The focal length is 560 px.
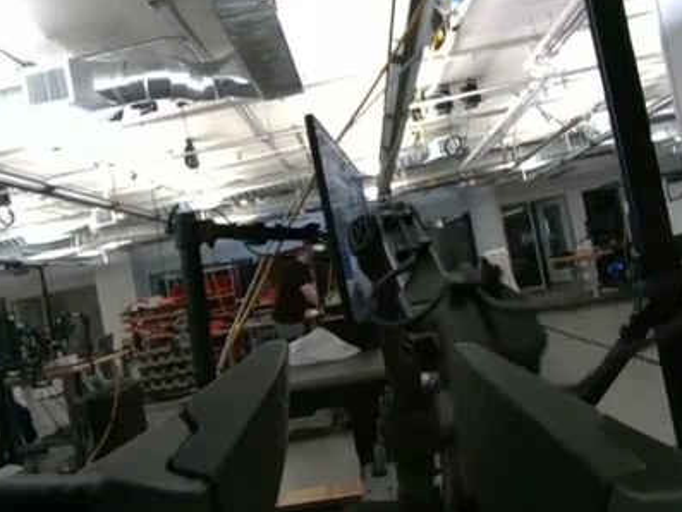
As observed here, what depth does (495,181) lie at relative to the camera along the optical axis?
5.612m

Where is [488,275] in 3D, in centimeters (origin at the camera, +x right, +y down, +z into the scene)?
(9.9, 1.3, 37.6)

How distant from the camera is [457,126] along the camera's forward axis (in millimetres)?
5582

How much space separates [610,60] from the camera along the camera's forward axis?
75.1 centimetres

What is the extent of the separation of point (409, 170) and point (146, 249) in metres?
2.699

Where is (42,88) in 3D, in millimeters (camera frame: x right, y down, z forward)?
(-1949, -1092, 3555)

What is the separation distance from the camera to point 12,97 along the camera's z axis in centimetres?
364.1

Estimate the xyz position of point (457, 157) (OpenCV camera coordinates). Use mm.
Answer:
(1158, -981, 5604)

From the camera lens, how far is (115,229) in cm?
529.8

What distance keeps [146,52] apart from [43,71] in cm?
67.5

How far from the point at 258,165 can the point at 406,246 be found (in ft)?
16.693

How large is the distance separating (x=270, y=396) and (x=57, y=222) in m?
5.772

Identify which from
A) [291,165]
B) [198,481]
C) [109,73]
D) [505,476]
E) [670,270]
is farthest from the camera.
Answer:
[291,165]

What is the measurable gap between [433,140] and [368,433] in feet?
15.707

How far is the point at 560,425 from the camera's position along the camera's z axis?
0.232 ft

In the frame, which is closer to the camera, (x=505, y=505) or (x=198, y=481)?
(x=198, y=481)

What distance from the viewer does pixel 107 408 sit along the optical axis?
11.762 ft

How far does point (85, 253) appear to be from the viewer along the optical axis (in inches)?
205.45

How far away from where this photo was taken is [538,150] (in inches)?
220.24

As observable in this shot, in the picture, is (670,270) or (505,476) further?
(670,270)

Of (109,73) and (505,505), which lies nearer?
(505,505)

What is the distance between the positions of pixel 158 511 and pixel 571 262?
5905mm

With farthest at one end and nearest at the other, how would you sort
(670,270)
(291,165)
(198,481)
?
1. (291,165)
2. (670,270)
3. (198,481)
